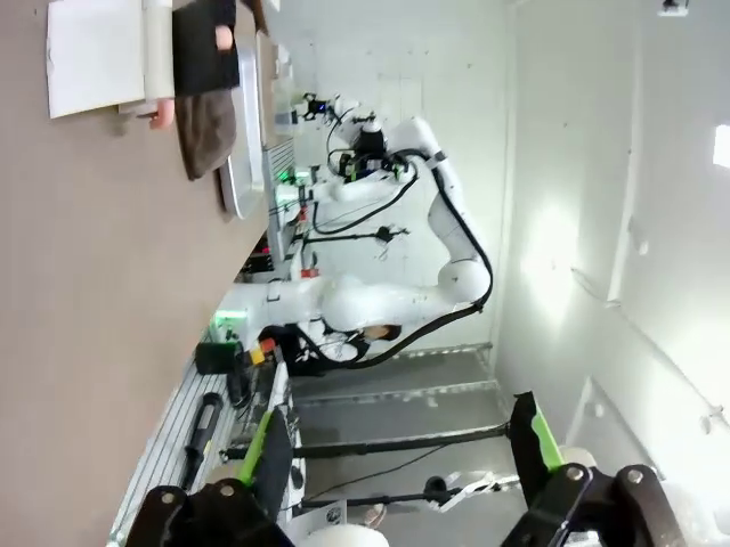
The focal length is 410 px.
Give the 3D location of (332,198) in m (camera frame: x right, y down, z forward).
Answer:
(-0.172, -0.432, 2.173)

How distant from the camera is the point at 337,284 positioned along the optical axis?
1064 millimetres

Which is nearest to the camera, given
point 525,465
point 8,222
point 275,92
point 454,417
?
point 525,465

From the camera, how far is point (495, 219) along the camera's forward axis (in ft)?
12.290

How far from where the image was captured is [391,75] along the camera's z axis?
3.292 meters

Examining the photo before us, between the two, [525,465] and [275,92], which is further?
[275,92]

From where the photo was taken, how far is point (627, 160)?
6.163 ft

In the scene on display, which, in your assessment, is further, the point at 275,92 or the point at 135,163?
the point at 275,92

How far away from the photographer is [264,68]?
186.1 centimetres

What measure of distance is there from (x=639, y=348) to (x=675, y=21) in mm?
1707

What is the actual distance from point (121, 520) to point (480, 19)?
12.838ft

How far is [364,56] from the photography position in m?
3.229

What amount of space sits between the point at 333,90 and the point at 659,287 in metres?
2.949

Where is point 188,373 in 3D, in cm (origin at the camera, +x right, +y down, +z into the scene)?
(-38.3, 20.3, 83.2)

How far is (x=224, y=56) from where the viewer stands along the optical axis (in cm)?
26.8

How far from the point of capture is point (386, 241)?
2.615 metres

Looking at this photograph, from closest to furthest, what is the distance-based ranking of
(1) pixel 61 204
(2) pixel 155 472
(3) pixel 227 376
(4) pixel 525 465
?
1. (4) pixel 525 465
2. (1) pixel 61 204
3. (2) pixel 155 472
4. (3) pixel 227 376

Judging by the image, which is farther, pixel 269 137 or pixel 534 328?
pixel 534 328

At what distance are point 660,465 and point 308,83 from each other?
3791 millimetres

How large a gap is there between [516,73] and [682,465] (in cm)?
320.6

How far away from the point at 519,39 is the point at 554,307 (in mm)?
2244

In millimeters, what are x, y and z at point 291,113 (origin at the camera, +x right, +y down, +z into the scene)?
(-399, -906, 2108)

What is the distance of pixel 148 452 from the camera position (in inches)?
23.64
